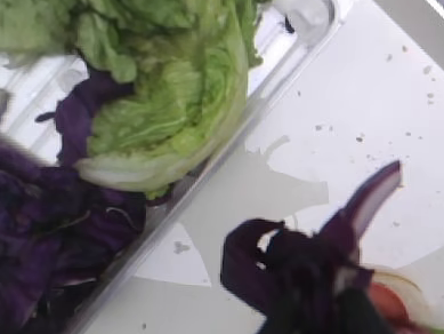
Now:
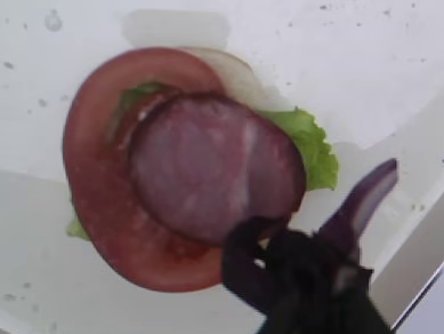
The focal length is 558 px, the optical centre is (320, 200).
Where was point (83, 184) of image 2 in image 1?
out of view
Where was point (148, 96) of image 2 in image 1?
hidden
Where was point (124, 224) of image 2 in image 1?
out of view
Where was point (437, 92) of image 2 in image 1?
out of view
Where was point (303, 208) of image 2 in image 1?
out of view
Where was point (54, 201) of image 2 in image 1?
out of view
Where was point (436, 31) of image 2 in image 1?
out of view
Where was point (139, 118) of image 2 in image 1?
out of view
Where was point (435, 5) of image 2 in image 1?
out of view
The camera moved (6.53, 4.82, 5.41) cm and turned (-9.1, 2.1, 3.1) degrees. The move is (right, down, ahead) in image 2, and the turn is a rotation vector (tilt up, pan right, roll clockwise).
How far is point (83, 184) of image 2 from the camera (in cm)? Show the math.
Match in image 1: out of view, so can't triangulate
Depth: about 19.8 cm
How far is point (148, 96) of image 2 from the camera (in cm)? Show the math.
Match in image 1: hidden, so can't triangulate
Depth: about 19.6 cm
